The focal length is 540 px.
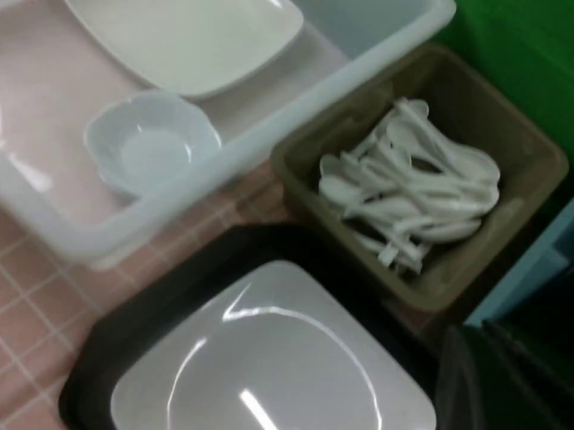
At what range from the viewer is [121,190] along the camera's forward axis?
0.513 metres

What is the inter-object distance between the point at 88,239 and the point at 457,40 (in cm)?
47.1

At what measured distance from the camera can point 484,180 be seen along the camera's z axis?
0.612 m

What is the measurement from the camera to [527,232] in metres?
0.637

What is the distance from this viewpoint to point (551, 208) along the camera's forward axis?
0.639 m

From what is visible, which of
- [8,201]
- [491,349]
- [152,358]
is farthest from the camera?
[152,358]

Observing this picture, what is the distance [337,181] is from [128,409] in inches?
11.62

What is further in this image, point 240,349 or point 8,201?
point 240,349

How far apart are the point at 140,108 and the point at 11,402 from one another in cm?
30.6

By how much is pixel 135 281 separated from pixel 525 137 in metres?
0.444

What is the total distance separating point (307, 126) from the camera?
1.726ft

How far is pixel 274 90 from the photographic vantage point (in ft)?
2.176

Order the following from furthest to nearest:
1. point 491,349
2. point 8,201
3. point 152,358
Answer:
point 152,358 > point 8,201 > point 491,349

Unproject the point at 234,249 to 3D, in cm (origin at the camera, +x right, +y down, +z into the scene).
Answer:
(-5.2, 3.5, 53.4)

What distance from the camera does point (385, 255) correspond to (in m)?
0.528

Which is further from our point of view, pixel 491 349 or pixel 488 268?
pixel 488 268

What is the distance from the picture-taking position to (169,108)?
575 mm

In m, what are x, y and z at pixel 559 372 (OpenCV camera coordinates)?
(0.045, 0.026, 0.090)

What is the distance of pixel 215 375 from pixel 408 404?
187 millimetres

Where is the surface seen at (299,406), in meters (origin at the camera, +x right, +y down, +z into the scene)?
(0.011, 0.178, 0.502)

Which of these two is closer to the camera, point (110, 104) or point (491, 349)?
point (491, 349)

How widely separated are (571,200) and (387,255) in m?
0.216

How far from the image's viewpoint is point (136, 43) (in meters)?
0.627
